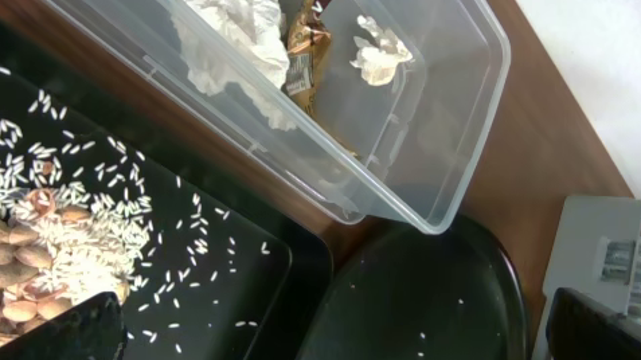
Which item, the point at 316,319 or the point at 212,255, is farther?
the point at 316,319

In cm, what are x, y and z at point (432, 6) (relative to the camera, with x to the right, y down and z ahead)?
(9.5, -14.7, 35.9)

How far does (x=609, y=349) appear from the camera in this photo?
7.4 centimetres

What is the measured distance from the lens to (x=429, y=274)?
1.457 ft

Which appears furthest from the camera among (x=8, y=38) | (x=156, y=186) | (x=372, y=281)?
(x=372, y=281)

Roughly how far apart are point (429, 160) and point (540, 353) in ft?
1.232

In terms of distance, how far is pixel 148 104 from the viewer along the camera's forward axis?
0.281 m

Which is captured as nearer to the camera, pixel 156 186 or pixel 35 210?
pixel 35 210

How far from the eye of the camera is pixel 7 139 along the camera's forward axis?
0.772ft

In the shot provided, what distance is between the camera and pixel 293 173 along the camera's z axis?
34.0 cm

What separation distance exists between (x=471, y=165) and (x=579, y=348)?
0.795ft

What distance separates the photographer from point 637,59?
562mm

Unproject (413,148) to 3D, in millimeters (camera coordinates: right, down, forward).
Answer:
(81, -28, 378)

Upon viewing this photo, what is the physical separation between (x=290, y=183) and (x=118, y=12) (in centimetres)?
16.5

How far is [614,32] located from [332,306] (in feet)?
1.672

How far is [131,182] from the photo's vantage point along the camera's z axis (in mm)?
272

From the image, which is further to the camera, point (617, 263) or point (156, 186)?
point (617, 263)

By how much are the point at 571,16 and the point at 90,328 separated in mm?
646

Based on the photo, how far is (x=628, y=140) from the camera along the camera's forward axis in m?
0.707

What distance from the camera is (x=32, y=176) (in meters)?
0.242

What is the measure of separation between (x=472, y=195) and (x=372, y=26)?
235mm

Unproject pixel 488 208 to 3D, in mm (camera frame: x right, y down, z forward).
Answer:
(203, 35, 519)

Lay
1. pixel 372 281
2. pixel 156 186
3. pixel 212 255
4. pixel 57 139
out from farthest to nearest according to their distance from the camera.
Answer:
1. pixel 372 281
2. pixel 212 255
3. pixel 156 186
4. pixel 57 139
